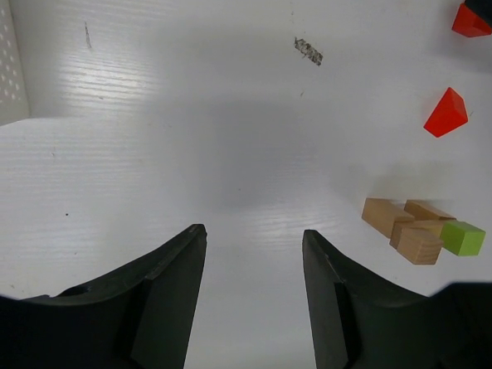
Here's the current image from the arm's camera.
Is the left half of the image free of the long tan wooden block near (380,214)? yes
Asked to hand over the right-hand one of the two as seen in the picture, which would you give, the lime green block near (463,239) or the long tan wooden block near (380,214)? the lime green block
